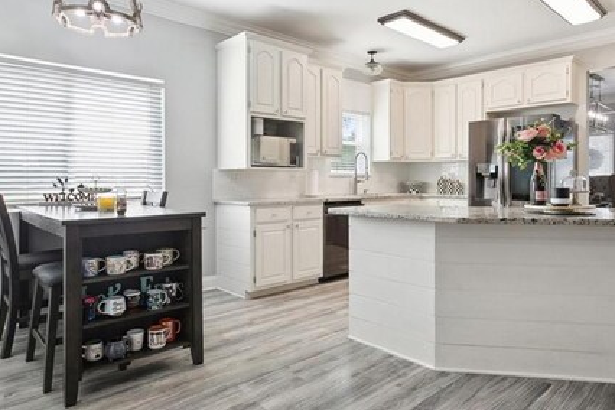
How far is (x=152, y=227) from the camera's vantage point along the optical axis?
2.43 metres

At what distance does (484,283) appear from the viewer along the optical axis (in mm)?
2540

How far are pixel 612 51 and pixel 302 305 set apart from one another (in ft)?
13.9

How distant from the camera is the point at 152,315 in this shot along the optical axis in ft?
8.35

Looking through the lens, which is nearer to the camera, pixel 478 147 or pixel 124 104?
pixel 124 104

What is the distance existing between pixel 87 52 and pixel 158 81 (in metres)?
0.61

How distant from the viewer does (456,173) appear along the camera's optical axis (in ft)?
19.8

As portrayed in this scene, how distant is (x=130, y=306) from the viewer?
2506 mm

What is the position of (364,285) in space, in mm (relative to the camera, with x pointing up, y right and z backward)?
(-542, 392, -3019)

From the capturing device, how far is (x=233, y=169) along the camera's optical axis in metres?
4.43

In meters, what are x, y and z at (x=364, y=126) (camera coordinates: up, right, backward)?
(1.09, 0.79, -6.02)

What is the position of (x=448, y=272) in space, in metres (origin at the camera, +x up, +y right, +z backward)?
(-0.39, 0.83, -2.57)

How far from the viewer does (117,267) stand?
7.73 ft

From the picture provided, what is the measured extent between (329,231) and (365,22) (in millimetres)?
2225

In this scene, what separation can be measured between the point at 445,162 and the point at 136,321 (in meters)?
4.69

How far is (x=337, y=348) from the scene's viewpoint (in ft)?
9.61

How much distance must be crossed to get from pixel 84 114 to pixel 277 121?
6.19ft

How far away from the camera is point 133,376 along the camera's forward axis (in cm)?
253

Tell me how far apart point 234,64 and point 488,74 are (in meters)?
3.11

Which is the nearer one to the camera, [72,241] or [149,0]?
[72,241]

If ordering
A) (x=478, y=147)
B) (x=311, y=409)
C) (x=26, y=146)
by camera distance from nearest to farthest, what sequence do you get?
(x=311, y=409), (x=26, y=146), (x=478, y=147)

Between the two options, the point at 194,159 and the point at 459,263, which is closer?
the point at 459,263

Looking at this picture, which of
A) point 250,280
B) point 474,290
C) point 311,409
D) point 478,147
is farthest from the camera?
point 478,147
